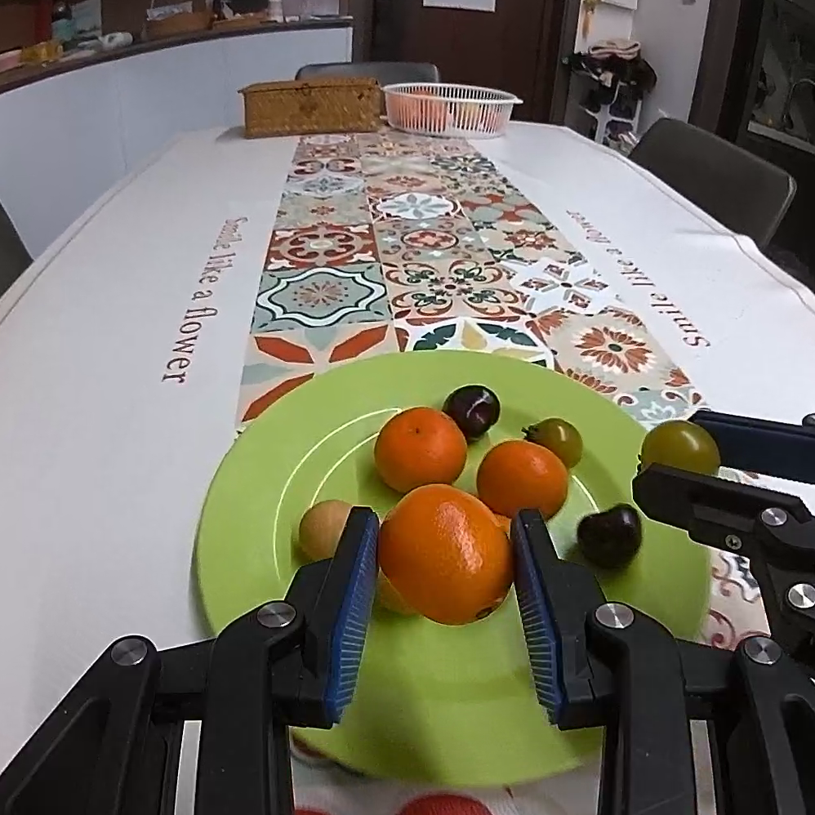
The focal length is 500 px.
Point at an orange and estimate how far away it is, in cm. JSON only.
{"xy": [443, 548], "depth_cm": 10.4}
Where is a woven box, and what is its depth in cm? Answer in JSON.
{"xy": [307, 106], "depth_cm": 78.5}
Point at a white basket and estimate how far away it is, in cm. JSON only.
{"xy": [447, 109], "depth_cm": 81.7}
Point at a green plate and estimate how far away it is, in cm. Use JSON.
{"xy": [443, 707], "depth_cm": 15.0}
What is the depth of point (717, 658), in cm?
6.8
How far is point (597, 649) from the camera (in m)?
0.074
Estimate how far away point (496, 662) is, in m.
0.171
